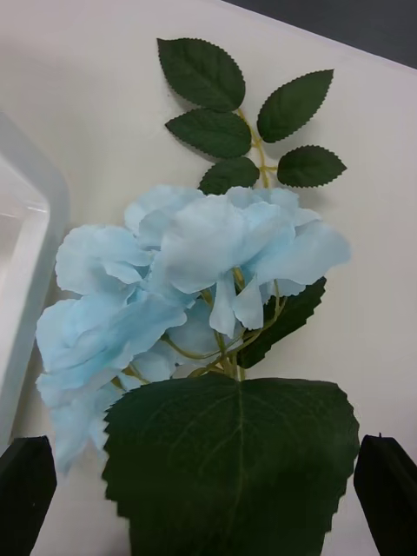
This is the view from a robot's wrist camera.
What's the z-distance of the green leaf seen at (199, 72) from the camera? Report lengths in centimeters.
23.4 cm
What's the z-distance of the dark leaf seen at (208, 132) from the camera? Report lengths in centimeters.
23.4 cm
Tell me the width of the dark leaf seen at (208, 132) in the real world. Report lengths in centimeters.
2.9 cm
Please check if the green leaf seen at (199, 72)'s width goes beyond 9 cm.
no
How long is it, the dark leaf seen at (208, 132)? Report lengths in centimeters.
6.0 cm
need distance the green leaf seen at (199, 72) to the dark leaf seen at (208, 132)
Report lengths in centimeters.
4.3 cm
